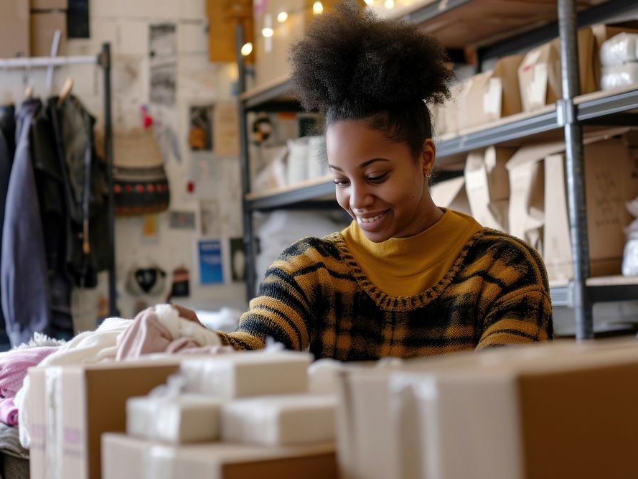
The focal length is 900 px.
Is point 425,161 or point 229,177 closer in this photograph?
point 425,161

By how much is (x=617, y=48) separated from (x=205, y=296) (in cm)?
248

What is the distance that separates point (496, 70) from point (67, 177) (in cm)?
188

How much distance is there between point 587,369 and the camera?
59 cm

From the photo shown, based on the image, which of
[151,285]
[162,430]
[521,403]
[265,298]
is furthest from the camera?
[151,285]

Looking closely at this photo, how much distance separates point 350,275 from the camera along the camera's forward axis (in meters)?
1.54

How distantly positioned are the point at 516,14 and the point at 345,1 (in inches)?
51.8

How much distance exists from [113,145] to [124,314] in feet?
2.52

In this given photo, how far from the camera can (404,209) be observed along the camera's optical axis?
150 cm

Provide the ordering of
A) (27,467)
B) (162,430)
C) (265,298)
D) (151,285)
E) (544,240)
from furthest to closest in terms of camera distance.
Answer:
1. (151,285)
2. (544,240)
3. (265,298)
4. (27,467)
5. (162,430)

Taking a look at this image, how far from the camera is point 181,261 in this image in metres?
4.22

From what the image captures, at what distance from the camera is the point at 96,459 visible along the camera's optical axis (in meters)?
0.78

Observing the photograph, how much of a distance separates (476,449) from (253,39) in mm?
3899

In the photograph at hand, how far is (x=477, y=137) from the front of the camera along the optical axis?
2.65m

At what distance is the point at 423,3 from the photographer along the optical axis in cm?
282

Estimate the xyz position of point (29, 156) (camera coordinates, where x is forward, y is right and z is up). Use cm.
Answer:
(354, -114, 33)

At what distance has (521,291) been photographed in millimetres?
1397

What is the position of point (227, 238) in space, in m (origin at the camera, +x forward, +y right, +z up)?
(4.30, -0.44, 0.00)

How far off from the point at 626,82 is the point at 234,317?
1.75m

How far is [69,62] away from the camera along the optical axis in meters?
3.85

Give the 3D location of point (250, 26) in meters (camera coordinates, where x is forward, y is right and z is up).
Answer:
(4.27, -0.32, 1.01)

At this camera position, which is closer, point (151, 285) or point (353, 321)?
point (353, 321)

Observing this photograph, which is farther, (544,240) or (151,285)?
(151,285)
